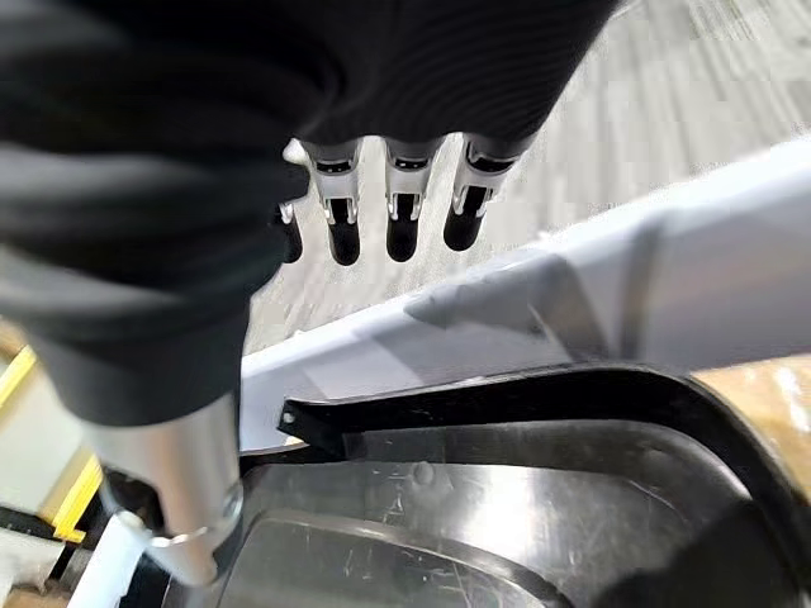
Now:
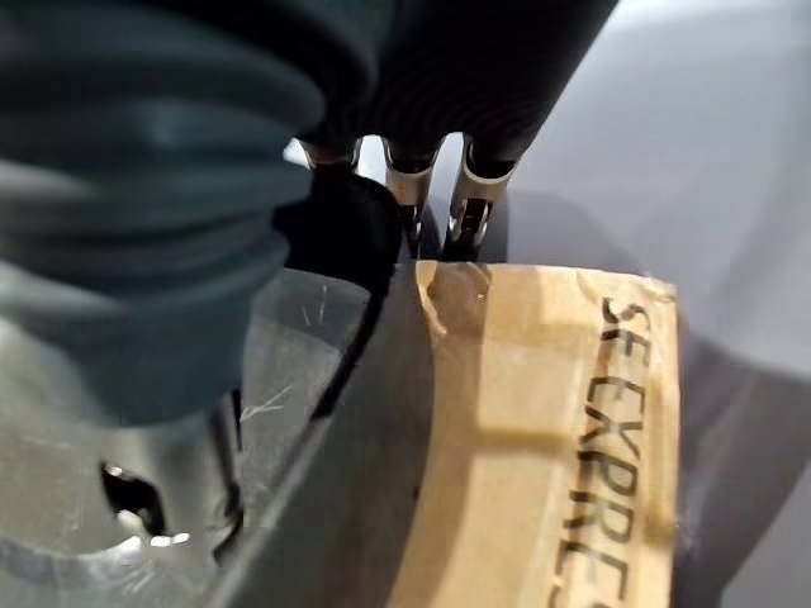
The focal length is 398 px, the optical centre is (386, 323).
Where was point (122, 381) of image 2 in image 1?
on the gripper
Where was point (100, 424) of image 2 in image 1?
on the gripper
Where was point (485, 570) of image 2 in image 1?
out of view
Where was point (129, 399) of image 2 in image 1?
on the gripper
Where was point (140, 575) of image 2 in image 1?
out of view
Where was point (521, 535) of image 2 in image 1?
out of view
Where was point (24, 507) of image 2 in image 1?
out of view
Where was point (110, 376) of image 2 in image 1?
on the gripper
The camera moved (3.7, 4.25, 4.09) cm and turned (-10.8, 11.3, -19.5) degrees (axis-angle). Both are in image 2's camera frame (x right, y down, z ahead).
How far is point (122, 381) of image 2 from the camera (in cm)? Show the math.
Match in image 1: it moves with the camera, so can't triangulate
Depth ≈ 5.5 cm
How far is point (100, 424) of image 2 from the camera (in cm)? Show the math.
Match in image 1: it moves with the camera, so can't triangulate
Depth ≈ 6.1 cm
